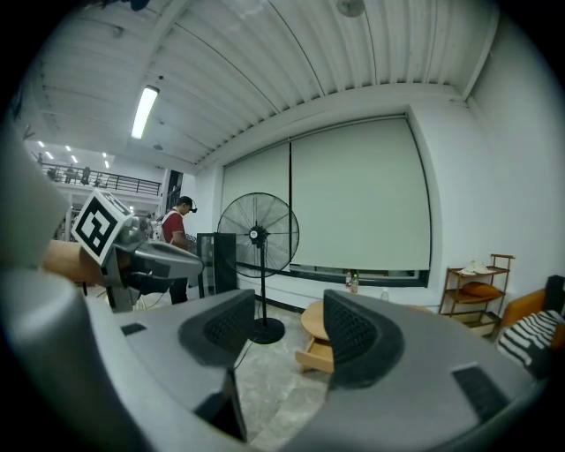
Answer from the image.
**Question:** Looking at this photo, is the spot at pixel 267,139 or the spot at pixel 182,152 farther from where the picture was taken? Format: JSON
**Answer:** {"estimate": "spot at pixel 182,152"}

**Question:** Depth estimate for the spot at pixel 365,282, please. (Unit: m) Format: JSON
**Answer:** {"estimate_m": 1.52}

**Question:** How much is the distance from the spot at pixel 377,170 to the spot at pixel 365,282? (Unit: m) Format: JSON
**Answer:** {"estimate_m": 1.42}

**Question:** How far does the camera sit from the spot at pixel 246,279? (Unit: m) Format: JSON
**Answer:** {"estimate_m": 2.11}

**Question:** Report the depth value at the spot at pixel 180,224. (Unit: m) Format: JSON
**Answer:** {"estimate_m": 1.39}

**Question:** Can you tell how far the spot at pixel 279,250 is from the camera? (Unit: m) Format: JSON
**Answer:** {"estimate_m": 1.17}

**Question:** What is the distance between the camera and the spot at pixel 377,170? (Unit: m) Format: JSON
**Answer:** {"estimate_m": 1.39}

**Question:** how far is it the spot at pixel 180,224 to the spot at pixel 279,250
(Unit: m) Format: JSON
**Answer:** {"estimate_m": 1.27}

